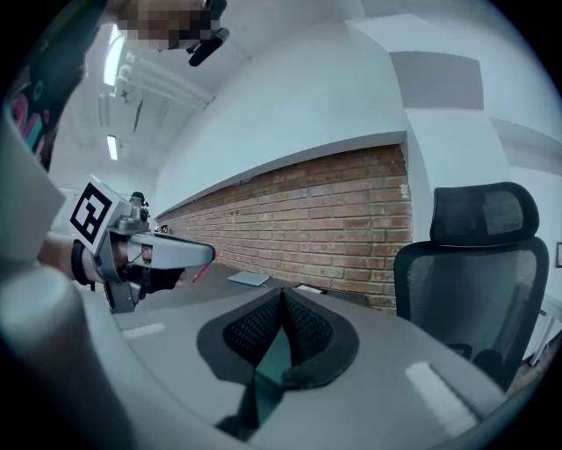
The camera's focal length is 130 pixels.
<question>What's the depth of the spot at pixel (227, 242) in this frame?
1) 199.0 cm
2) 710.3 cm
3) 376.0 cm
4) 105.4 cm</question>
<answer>4) 105.4 cm</answer>
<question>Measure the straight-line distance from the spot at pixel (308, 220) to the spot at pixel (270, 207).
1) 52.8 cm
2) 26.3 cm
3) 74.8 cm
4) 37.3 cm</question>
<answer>2) 26.3 cm</answer>
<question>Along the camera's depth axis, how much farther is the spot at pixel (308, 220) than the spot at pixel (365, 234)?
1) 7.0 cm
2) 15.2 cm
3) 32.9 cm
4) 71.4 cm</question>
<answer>2) 15.2 cm</answer>
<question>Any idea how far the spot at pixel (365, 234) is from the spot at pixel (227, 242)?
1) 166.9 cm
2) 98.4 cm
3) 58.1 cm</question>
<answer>2) 98.4 cm</answer>
